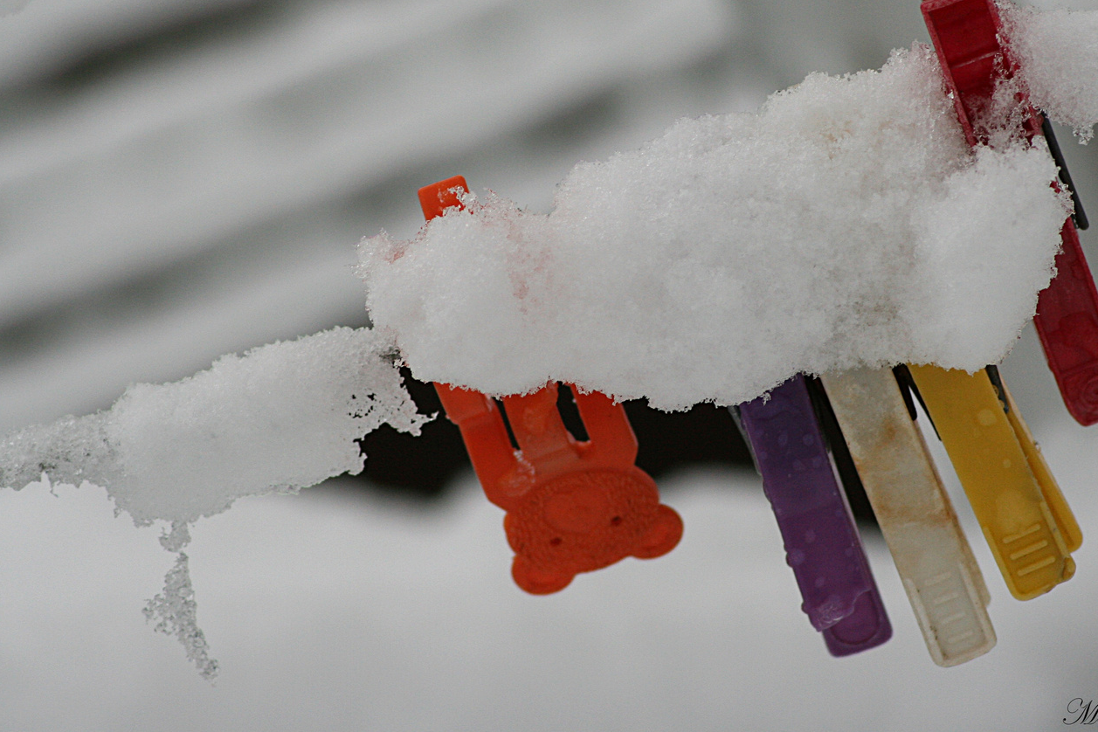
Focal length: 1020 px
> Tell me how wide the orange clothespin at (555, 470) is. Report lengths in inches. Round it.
1 in
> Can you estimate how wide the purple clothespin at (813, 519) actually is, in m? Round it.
0.01 m
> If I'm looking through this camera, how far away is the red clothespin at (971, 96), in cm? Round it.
15 cm
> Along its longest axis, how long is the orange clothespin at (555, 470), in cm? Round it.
7 cm
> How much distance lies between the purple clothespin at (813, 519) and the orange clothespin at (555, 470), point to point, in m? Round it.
0.04 m
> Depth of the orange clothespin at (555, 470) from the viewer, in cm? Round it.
17 cm
